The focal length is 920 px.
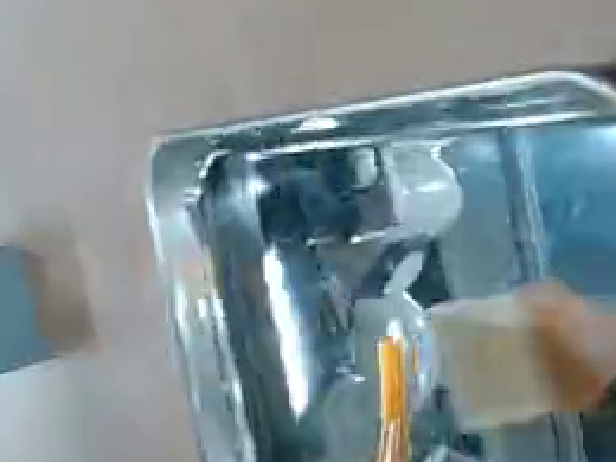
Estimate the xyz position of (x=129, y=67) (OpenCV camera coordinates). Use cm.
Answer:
(-8.3, -7.8, 44.7)

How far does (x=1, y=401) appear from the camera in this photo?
932 millimetres

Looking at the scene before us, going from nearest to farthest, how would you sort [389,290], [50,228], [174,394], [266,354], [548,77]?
[548,77], [389,290], [266,354], [174,394], [50,228]

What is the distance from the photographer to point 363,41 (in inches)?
10.82

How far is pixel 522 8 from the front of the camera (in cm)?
21.4

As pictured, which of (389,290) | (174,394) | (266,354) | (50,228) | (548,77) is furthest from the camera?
(50,228)

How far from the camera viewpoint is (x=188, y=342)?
39.2 cm

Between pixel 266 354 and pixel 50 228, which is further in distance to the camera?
pixel 50 228

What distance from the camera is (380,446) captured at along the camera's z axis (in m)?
0.164

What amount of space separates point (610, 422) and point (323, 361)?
5.53 inches

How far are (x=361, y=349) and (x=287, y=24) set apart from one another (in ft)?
0.370

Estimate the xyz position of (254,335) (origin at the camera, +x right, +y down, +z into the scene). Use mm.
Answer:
(-21, 42, 384)

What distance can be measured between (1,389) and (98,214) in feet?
1.460

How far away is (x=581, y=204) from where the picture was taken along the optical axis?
0.684 ft

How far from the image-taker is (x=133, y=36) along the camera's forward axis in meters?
0.433

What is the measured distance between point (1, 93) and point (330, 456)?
427mm

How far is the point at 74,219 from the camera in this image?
1.896 feet

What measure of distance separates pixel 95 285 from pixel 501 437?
36.0 centimetres

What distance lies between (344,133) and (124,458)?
1.234 feet

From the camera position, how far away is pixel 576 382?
223 millimetres

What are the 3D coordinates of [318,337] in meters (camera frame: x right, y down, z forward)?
(0.005, 0.039, 0.339)

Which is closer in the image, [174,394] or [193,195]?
[193,195]

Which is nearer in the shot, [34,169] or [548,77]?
[548,77]
